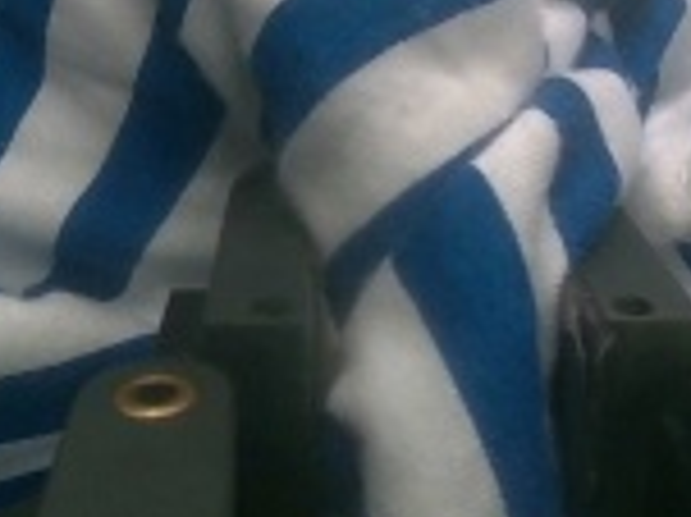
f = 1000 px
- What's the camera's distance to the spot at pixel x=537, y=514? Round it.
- Maybe 0.08 metres.
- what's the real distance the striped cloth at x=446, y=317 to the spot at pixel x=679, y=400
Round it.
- I'd say 0.02 metres.
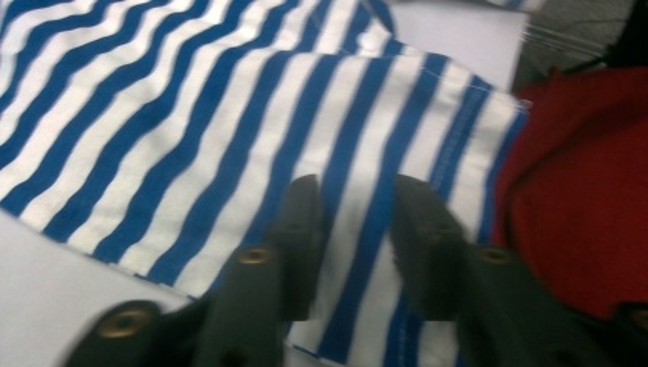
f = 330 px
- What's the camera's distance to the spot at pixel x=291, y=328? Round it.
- Maybe 0.08 metres.
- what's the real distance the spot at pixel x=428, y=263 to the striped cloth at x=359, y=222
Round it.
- I'd say 0.03 metres.
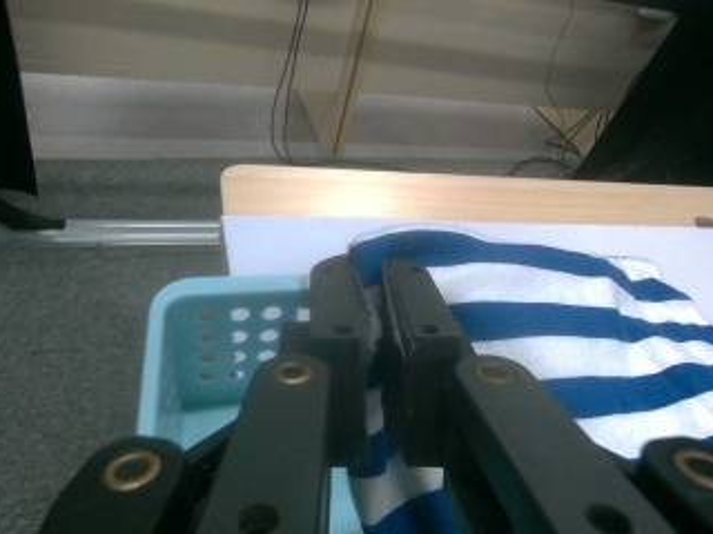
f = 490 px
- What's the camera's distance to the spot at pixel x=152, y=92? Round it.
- Maybe 1.51 metres.
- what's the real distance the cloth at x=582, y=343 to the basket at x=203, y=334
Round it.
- I'd say 0.16 metres.
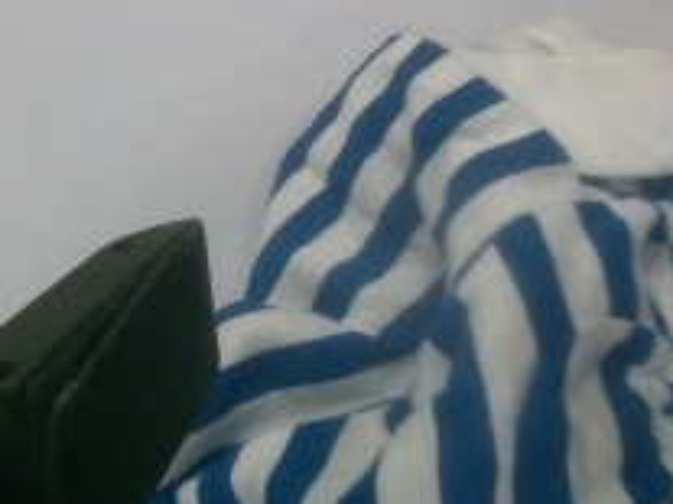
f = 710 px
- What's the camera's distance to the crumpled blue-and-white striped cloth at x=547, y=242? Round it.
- Maybe 0.12 metres.
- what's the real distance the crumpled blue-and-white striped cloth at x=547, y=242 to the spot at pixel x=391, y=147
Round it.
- I'd say 0.05 metres.
